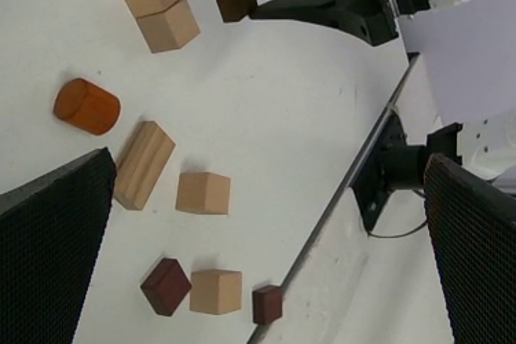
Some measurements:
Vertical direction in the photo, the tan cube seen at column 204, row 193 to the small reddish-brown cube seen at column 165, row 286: down.
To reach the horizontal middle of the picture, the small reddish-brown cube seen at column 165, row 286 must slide right.
